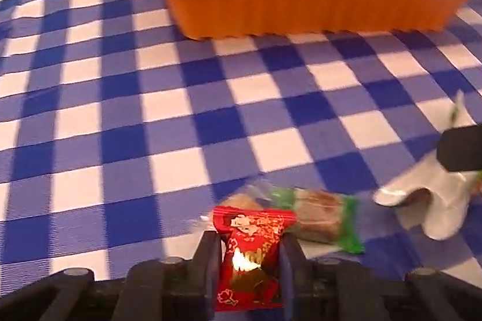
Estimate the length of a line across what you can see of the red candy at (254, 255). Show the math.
Actual size ≈ 3.6 cm
Edge pixels: (253, 209), (257, 309)
Size in pixels = √((257 − 253)² + (309 − 209)²) = 100 px
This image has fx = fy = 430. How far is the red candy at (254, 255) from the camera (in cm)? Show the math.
Depth = focal length × actual size / size in pixels = 430 × 3.6 / 100 = 15.5 cm
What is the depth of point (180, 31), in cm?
32.3
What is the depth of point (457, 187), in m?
0.181
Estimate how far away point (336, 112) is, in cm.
25.8
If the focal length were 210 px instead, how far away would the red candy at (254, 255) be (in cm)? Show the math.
Depth = focal length × actual size / size in pixels = 210 × 3.6 / 100 = 7.6 cm
